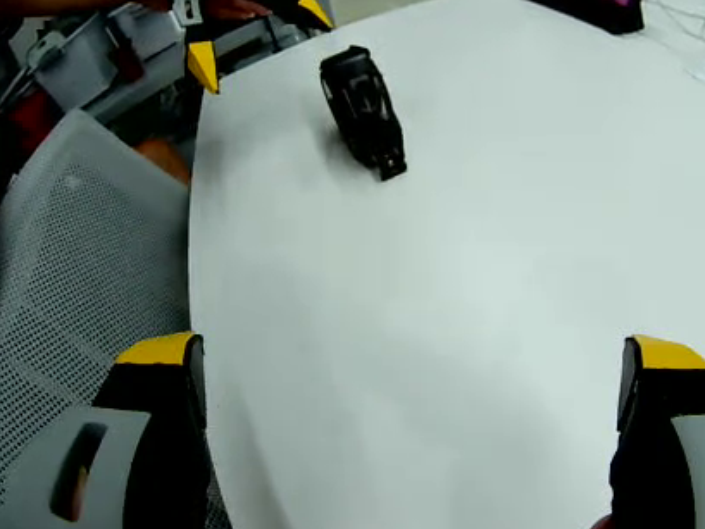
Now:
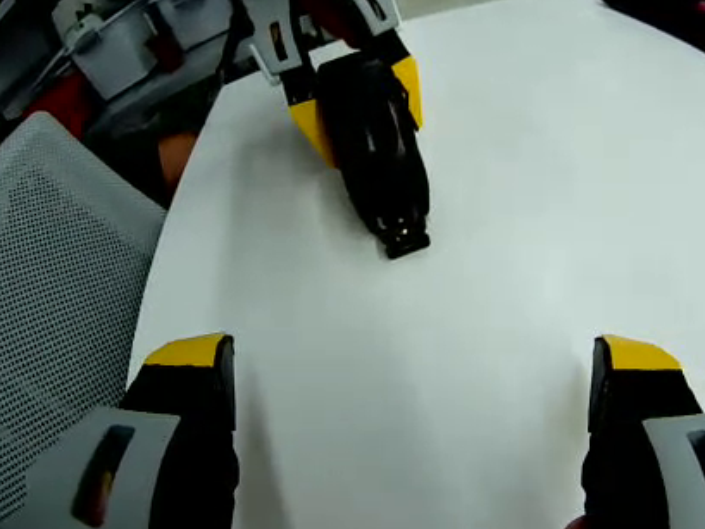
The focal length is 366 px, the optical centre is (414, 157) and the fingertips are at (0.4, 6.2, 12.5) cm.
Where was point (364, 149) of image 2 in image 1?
[363, 110]
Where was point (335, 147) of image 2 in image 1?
[341, 116]
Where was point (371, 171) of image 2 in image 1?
[368, 131]
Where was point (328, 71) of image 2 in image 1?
[327, 64]
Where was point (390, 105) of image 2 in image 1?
[375, 81]
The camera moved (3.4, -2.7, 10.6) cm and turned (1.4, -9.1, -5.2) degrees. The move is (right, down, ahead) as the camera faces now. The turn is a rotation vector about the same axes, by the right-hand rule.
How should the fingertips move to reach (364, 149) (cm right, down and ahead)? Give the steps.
Match in image 1: (363, 110)
Lens distortion: small
Without the rotation = (363, 110) rotated by (-1.4, 9.1, 5.2) degrees = (425, 118)
Disparity in x = 425 − 364 = 61 px
Pixels from centre = 425 − 414 = 11 px
Depth = (focal length × move right − pixels from centre × move ahead) / disparity = (366 × 3.4 − 11 × 10.6) / 61 = (1244.4 − 116.6) / 61 = 1127.8 / 61 = 18.5 cm
Right of the camera = (x − centre x) × depth / focal length = (364 − 414) × 18.5 / 366 = -2.5 cm
Down from the camera = (y − centre y) × depth / focal length = (149 − 157) × 18.5 / 366 = -0.4 cm
Offset = (right, down, depth) − fingertips = (-2.5, -0.4, 18.5) − (0.4, 6.2, 12.5) = (-2.9, -6.6, 6.0) cm
Would the fingertips close on that exact spot? no
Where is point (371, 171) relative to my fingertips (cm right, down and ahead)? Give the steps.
Match in image 1: (368, 131)
Lens distortion: small
Without the rotation = (368, 131) rotated by (-1.4, 9.1, 5.2) degrees = (428, 139)
Disparity in x = 428 − 371 = 57 px
Pixels from centre = 428 − 414 = 14 px
Depth = (focal length × move right − pixels from centre × move ahead) / disparity = (366 × 3.4 − 14 × 10.6) / 57 = (1244.4 − 148.4) / 57 = 1096 / 57 = 19.2 cm
Right of the camera = (x − centre x) × depth / focal length = (371 − 414) × 19.2 / 366 = -2.3 cm
Down from the camera = (y − centre y) × depth / focal length = (171 − 157) × 19.2 / 366 = 0.7 cm
Offset = (right, down, depth) − fingertips = (-2.3, 0.7, 19.2) − (0.4, 6.2, 12.5) = (-2.7, -5.5, 6.7) cm
Would the fingertips close on that exact spot? no
